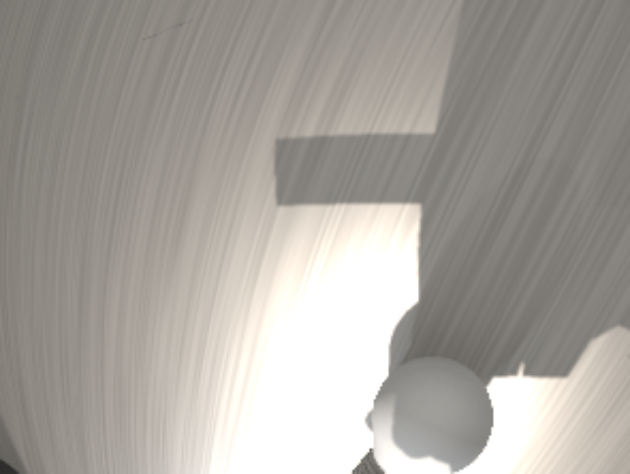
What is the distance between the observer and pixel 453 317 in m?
0.095

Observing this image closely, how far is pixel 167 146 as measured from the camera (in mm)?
108

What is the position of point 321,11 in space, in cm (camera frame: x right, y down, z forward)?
(-0.2, -4.8, 9.0)

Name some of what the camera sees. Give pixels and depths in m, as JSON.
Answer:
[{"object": "bulb", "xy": [423, 425], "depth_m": 0.076}]

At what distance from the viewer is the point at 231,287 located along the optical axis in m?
0.110

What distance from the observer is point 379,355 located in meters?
0.103

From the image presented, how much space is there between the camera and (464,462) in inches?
3.02

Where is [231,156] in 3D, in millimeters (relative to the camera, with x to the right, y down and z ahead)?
(-20, -18, 103)

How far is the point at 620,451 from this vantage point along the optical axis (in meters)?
0.089

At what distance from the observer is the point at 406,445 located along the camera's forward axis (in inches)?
3.04

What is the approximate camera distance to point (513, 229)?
8.7 centimetres
